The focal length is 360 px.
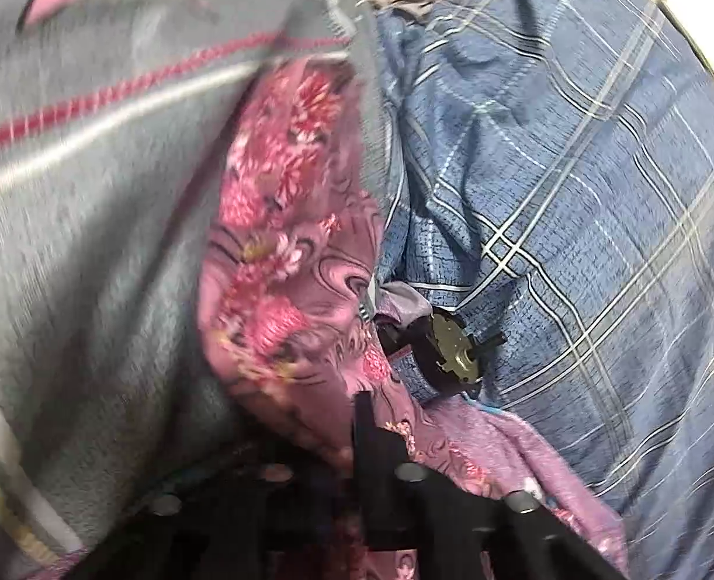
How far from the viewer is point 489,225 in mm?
217

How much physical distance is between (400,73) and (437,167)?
69mm

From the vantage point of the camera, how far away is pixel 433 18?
0.212m

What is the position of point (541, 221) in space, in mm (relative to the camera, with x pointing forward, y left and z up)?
(214, -123, 47)

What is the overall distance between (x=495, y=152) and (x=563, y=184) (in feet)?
0.172

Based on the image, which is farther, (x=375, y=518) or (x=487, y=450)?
(x=487, y=450)

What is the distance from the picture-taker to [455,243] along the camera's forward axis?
0.224 metres

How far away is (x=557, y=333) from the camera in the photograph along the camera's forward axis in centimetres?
23.3

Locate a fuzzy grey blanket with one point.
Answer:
(68, 278)

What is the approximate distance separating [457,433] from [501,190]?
0.548ft

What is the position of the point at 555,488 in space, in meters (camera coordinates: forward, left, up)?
(0.230, -0.166, -0.159)

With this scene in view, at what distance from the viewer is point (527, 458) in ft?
0.803

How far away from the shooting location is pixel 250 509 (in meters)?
0.064

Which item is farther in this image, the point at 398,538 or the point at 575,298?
the point at 575,298

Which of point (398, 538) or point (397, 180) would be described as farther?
point (397, 180)

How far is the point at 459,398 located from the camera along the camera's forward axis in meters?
0.257

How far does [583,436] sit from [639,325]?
0.102 metres

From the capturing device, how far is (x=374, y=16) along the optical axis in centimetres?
20.4
